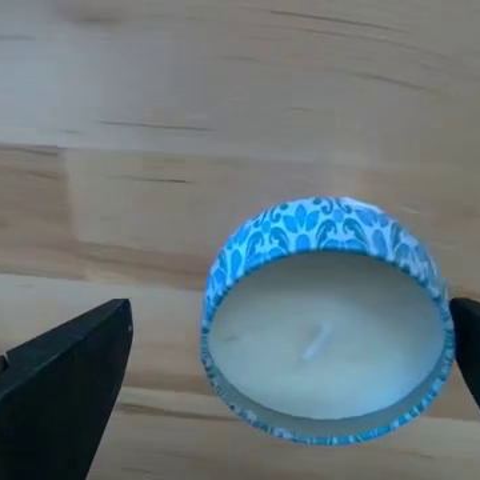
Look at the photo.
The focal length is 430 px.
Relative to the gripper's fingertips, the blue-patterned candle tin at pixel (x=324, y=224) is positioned 0.5 cm to the right, 2.5 cm up and 0.3 cm back.
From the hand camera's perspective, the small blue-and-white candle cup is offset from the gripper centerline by 0.3 cm down.
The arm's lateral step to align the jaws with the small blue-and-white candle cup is 0.7 cm to the right.
